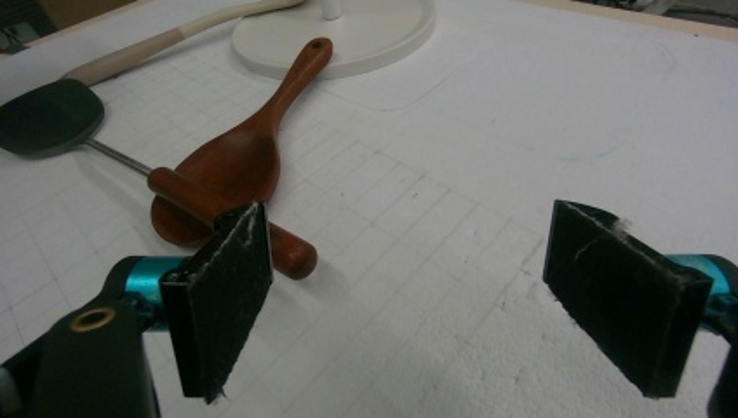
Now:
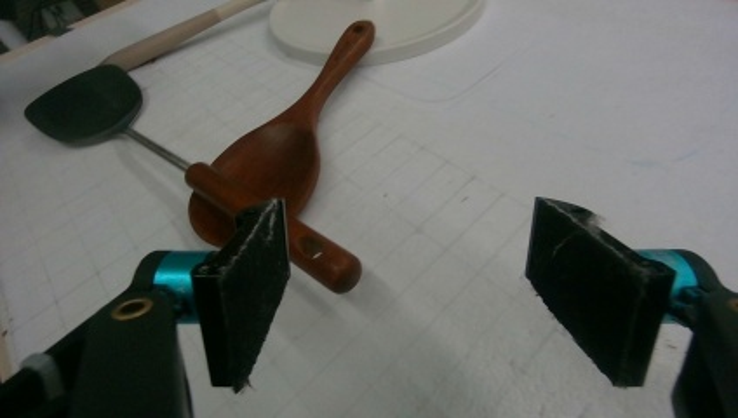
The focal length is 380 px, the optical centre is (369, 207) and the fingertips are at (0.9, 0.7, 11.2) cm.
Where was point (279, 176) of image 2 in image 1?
[241, 179]
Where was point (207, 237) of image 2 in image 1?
[170, 238]
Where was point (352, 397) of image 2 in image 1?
[310, 377]
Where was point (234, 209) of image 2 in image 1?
[197, 210]
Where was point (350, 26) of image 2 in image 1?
[309, 43]
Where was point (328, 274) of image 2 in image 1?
[285, 261]
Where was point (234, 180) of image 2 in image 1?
[197, 182]
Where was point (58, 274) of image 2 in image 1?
[12, 281]
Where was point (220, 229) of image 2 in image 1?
[182, 229]
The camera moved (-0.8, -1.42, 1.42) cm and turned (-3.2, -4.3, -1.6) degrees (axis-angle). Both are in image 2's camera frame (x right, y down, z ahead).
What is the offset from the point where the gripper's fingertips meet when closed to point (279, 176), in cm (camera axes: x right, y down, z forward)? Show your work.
Match in image 1: (241, 179)
Lens distortion: small
With the camera's turn undone = (241, 179) rotated by (3.2, 4.3, 1.6) degrees = (272, 155)
Parallax in y = 155 − 176 = -21 px
Pixels from centre = 155 − 207 = -52 px
Depth = (focal length × move down − pixels from centre × move ahead) ÷ parallax = (380 × (-1.42) − (-52) × 1.42) ÷ (-21) = (-539.6 − (-73.84)) ÷ (-21) = -465.76 ÷ (-21) = 22.2 cm
Right of the camera = (x − centre x) × depth ÷ focal length = (279 − 369) × 22.2 ÷ 380 = -5.3 cm
Down from the camera = (y − centre y) × depth ÷ focal length = (176 − 207) × 22.2 ÷ 380 = -1.8 cm
From the fingertips = (right, down, depth) − fingertips = (-5.3, -1.8, 22.2) − (0.9, 0.7, 11.2) = (-6.2, -2.5, 11.0) cm
Is that point where the fingertips would close? no
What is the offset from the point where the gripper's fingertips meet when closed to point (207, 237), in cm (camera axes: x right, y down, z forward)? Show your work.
Match in image 1: (170, 238)
Lens distortion: small
With the camera's turn undone = (170, 238) rotated by (3.2, 4.3, 1.6) degrees = (205, 211)
Parallax in y = 211 − 237 = -26 px
Pixels from centre = 211 − 207 = 4 px
Depth = (focal length × move down − pixels from centre × move ahead) ÷ parallax = (380 × (-1.42) − 4 × 1.42) ÷ (-26) = (-539.6 − 5.68) ÷ (-26) = -545.28 ÷ (-26) = 21.0 cm
Right of the camera = (x − centre x) × depth ÷ focal length = (207 − 369) × 21.0 ÷ 380 = -9.0 cm
Down from the camera = (y − centre y) × depth ÷ focal length = (237 − 207) × 21.0 ÷ 380 = 1.7 cm
From the fingertips = (right, down, depth) − fingertips = (-9.0, 1.7, 21.0) − (0.9, 0.7, 11.2) = (-9.9, 1.0, 9.8) cm
Is that point where the fingertips would close? no
